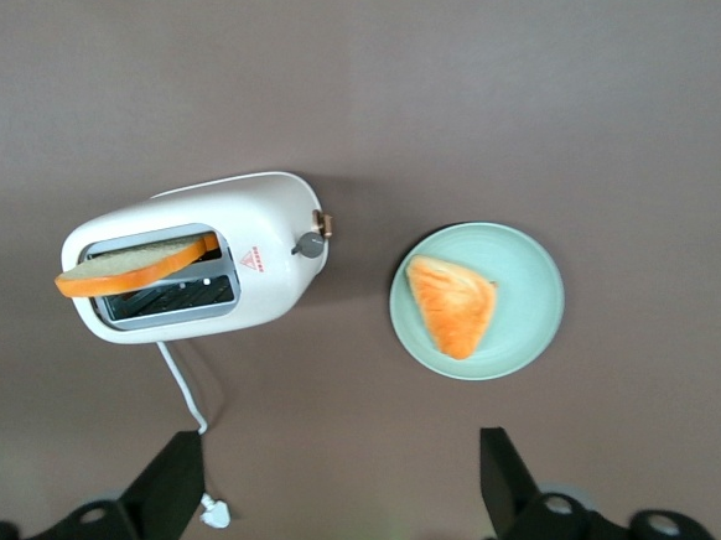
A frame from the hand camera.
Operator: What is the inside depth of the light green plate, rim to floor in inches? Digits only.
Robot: 0.5
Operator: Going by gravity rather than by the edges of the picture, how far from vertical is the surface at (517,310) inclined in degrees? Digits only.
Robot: 85
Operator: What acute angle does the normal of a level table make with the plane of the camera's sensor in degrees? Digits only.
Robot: 71
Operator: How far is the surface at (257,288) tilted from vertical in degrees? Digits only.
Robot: 87
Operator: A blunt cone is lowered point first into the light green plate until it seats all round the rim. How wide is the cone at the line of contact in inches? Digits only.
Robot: 7.5
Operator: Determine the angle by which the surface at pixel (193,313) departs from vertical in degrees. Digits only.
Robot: 57
